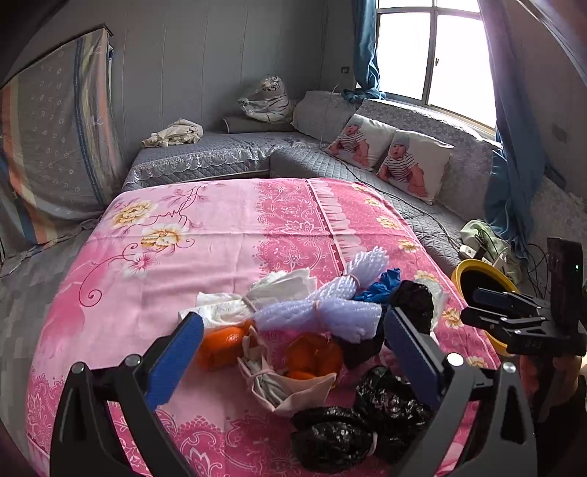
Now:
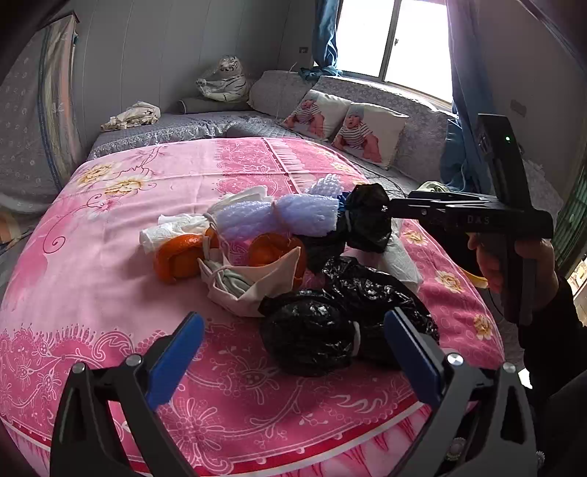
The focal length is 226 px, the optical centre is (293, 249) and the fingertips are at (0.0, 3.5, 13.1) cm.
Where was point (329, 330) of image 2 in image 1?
[349, 448]
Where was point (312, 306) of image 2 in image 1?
[337, 433]
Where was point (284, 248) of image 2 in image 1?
[323, 347]
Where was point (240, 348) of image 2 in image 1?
[272, 440]
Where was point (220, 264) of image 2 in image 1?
[259, 367]
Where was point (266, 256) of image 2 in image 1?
[305, 357]
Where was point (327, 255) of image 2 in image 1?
[365, 349]
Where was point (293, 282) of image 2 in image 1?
[326, 397]
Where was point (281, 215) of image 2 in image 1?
[322, 320]
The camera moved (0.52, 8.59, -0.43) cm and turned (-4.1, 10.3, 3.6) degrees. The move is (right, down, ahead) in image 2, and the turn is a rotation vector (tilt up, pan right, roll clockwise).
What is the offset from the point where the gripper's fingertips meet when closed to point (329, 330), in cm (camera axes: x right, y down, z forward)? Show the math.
Same point in image 1: (349, 448)
Lens distortion: too large to triangulate
Estimated depth ≈ 13.7 cm
Right of the camera ≈ 2.3 cm
Down from the camera ≈ 5.2 cm
From the fingertips = (right, down, depth) - fingertips = (2.3, 5.2, 13.7) - (0.0, 3.5, 13.1) = (2.3, 1.7, 0.6) cm
Between the fingers? maybe
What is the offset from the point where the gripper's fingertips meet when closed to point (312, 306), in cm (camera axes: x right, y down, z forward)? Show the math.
Same point in image 1: (337, 433)
Lens distortion: too large to triangulate
Estimated depth ≈ 14.2 cm
Right of the camera = (x - centre x) · depth / focal length = (312 - 293) · 14.2 / 226 = 1.2 cm
Down from the camera = (y - centre y) · depth / focal length = (306 - 249) · 14.2 / 226 = 3.6 cm
From the fingertips = (right, down, depth) - fingertips = (1.2, 3.6, 14.2) - (0.0, 3.5, 13.1) = (1.2, 0.1, 1.1) cm
Between the fingers? maybe
